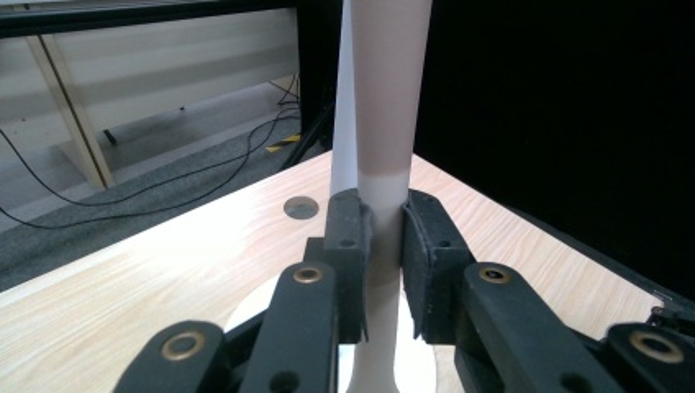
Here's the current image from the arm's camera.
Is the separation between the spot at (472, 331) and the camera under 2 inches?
No.
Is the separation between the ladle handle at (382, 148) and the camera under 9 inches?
Yes.
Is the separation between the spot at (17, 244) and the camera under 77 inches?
Yes.
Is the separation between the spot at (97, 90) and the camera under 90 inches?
Yes.
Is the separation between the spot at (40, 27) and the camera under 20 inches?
No.
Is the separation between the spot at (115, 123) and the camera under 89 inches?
Yes.
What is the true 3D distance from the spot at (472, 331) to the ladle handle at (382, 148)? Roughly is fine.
Approximately 2 inches.
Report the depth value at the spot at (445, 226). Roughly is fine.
Approximately 3 inches.
